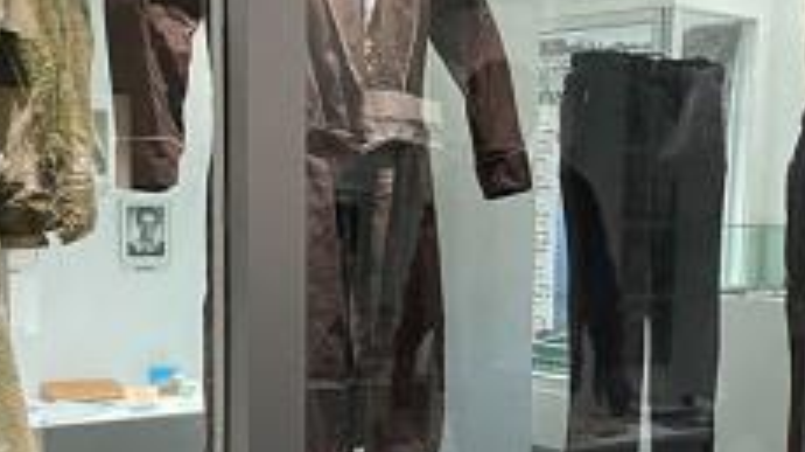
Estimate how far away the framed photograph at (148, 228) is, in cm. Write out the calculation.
Edge pixels: (145, 194), (145, 270)
Actual size: about 12.1 cm
Size in pixels = 270 - 194 = 76 px
Focal length: about 1480 px
Depth = focal length * actual size / size in pixels = 1480 * 12.1 / 76 = 235.6 cm
